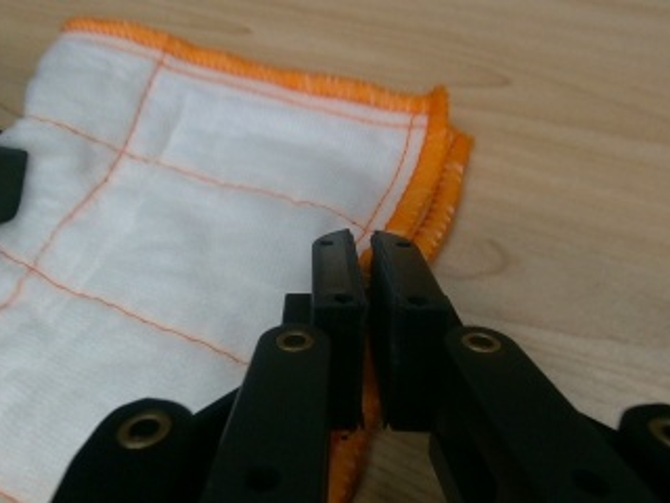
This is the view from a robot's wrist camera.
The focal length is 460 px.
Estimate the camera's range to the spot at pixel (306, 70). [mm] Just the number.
162

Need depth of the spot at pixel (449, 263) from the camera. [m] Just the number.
0.119

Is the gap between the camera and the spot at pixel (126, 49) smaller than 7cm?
No

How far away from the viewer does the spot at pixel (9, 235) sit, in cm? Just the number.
10.9

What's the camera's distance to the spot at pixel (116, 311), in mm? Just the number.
95

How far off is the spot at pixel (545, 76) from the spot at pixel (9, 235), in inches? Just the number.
6.4

